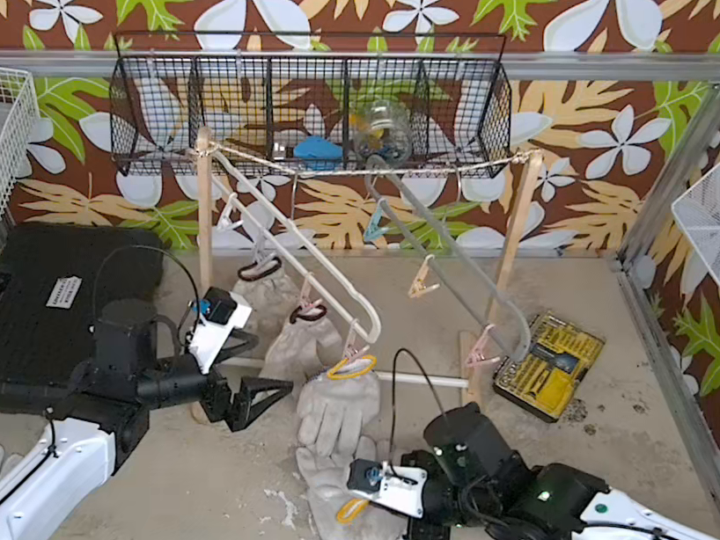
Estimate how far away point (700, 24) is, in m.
0.922
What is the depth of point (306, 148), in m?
0.979
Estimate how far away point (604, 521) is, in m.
0.548
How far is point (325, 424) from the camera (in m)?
0.967
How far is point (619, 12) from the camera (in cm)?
91.0
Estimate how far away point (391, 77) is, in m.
0.951
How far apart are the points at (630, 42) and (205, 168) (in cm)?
67.5
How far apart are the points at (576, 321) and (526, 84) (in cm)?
40.0
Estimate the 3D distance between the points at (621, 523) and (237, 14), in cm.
79.0
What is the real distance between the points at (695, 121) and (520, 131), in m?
0.275
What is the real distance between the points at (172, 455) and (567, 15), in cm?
86.3
